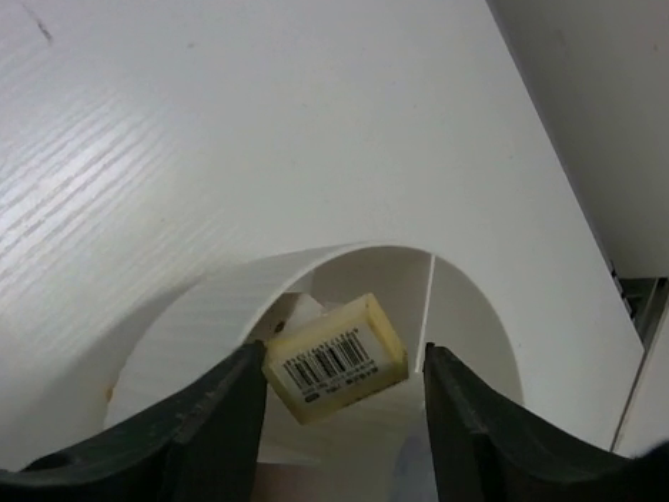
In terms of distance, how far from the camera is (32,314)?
19.9 centimetres

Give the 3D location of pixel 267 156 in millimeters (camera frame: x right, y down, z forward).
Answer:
(-31, -44, 267)

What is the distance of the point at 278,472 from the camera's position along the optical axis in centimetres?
16.5

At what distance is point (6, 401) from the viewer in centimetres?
19.1

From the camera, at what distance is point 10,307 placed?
0.20 m

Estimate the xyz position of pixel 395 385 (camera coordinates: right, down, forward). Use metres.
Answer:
(0.016, 0.036, 0.145)

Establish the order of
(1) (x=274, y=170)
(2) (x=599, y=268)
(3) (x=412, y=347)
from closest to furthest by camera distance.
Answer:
(3) (x=412, y=347)
(1) (x=274, y=170)
(2) (x=599, y=268)

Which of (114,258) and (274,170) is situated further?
(274,170)

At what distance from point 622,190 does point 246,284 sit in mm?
456

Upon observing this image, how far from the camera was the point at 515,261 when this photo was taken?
1.293ft

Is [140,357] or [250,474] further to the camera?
[140,357]

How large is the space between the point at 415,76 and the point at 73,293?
228mm

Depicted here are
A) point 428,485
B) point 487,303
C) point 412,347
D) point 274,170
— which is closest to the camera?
point 428,485

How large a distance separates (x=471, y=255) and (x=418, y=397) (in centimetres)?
22.0

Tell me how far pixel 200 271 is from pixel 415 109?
0.17 m

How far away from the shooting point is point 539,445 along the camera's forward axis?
7.7 centimetres

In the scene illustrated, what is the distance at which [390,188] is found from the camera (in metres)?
0.32

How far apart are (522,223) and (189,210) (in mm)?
259

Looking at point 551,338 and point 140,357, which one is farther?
point 551,338

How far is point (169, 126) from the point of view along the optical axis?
23.8cm

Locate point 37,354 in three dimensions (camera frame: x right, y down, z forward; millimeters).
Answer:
(-104, 36, 199)

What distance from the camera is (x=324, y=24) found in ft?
0.97

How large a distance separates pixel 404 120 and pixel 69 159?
7.35 inches
